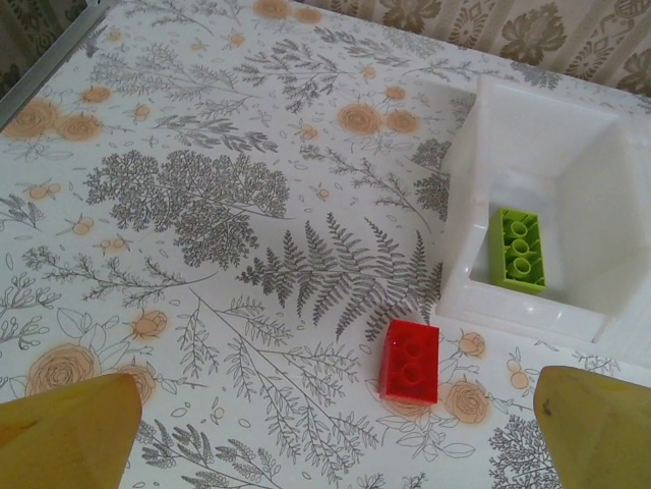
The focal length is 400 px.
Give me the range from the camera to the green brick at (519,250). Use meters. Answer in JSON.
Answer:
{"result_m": 0.304}
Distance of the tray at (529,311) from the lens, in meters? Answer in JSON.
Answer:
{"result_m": 0.253}
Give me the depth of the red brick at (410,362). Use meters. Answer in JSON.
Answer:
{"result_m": 0.250}
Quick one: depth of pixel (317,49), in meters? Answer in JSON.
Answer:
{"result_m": 0.414}
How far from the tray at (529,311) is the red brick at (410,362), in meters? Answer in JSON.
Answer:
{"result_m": 0.084}
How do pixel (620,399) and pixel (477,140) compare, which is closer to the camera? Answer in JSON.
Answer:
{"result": "pixel (620,399)"}
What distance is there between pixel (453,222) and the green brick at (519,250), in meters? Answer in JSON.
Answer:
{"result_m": 0.062}
